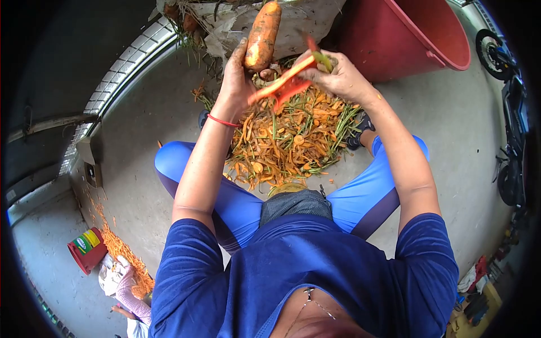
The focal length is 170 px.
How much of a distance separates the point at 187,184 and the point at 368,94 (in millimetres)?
334

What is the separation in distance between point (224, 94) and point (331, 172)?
2.299ft

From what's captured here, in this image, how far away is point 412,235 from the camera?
0.182 metres

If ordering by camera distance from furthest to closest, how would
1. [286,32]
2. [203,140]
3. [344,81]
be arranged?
1. [286,32]
2. [203,140]
3. [344,81]

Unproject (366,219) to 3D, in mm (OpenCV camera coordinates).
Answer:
(235, 124, 369)

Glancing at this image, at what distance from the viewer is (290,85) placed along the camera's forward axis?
0.838ft

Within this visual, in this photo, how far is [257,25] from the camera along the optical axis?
21.4 centimetres

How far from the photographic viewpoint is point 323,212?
419 millimetres

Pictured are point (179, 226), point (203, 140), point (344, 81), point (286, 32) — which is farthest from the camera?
point (286, 32)

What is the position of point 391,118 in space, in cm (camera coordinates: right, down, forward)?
(19.5, -8.3, 22.5)

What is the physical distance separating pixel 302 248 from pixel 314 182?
2.065 ft

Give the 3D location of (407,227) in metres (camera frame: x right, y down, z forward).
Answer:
(0.218, 0.092, 0.202)

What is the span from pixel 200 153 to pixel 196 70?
0.704 metres

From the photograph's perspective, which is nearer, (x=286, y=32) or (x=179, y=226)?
(x=179, y=226)

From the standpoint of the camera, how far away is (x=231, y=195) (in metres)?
0.431

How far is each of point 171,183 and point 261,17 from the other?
357 mm

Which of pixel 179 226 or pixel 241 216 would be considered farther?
pixel 241 216

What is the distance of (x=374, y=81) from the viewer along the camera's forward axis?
656 millimetres

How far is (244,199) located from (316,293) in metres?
0.324

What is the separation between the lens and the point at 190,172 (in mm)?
278

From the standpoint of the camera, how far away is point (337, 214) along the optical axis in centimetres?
43.2

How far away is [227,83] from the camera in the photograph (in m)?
0.244
